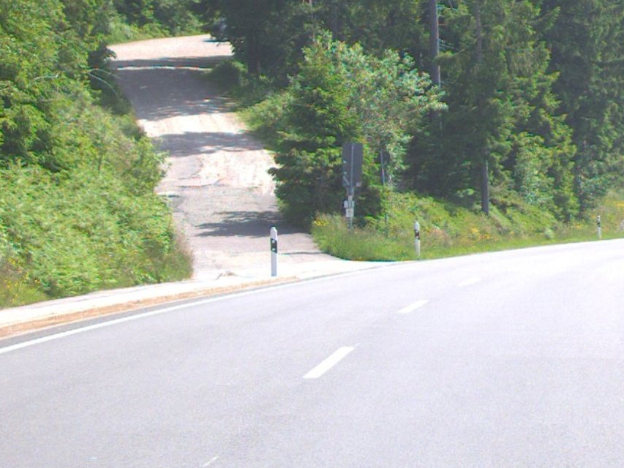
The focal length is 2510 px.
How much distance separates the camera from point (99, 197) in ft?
163

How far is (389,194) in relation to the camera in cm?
7794

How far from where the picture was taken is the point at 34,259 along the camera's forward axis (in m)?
40.6

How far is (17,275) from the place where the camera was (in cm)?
3967

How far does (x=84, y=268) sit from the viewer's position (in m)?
42.0

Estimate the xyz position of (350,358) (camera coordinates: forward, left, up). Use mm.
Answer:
(22573, -347, -1112)

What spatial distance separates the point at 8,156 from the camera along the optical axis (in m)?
46.5

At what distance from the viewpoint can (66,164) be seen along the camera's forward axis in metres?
51.1

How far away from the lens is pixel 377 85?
79.2 m

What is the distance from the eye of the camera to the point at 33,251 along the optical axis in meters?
40.9
